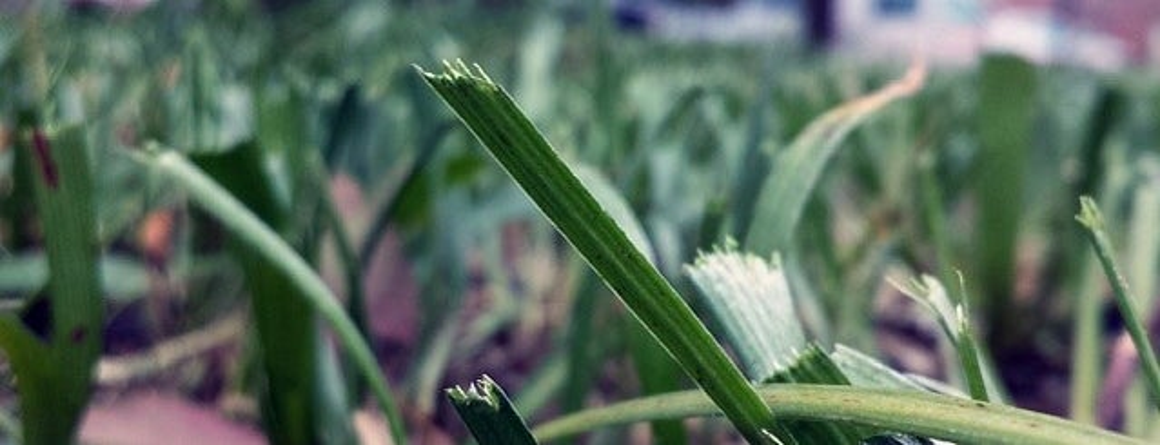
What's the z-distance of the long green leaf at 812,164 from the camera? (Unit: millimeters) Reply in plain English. It's 248 millimeters away.
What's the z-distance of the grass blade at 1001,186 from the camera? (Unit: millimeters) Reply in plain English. It's 360 millimeters away.
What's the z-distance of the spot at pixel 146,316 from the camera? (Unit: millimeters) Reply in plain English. It's 316 millimeters away.
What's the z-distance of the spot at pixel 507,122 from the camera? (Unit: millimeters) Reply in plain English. It's 195 millimeters away.
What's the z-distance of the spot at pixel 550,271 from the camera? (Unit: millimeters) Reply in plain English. It's 370 millimeters away.
